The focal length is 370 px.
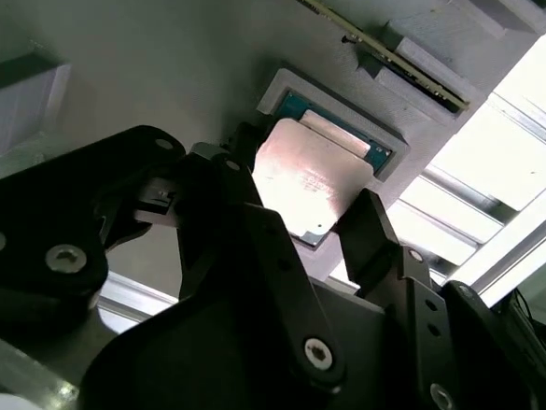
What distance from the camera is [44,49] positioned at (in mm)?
135

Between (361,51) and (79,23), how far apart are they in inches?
3.98

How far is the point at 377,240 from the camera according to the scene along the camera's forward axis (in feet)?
0.427

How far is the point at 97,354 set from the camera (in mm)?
64

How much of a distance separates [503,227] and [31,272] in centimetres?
19.4

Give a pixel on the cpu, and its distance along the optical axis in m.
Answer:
[304,176], 0.146 m

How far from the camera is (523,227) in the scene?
17.8cm

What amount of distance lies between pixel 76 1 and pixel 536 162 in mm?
195

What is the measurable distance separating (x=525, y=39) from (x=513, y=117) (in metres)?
0.033

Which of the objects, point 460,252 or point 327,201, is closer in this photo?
point 327,201

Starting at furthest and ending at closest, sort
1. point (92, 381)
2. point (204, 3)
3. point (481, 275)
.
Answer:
1. point (481, 275)
2. point (204, 3)
3. point (92, 381)

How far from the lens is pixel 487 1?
0.108 meters

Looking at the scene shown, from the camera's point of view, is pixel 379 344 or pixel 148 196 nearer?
pixel 379 344

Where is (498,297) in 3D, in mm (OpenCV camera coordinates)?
(125, 51, 202)

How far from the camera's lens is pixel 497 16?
0.378ft

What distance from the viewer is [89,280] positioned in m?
0.065

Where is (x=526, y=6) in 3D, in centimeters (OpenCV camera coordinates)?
(7.2, -5.6, 10.1)

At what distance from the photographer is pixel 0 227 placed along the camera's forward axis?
0.066 meters
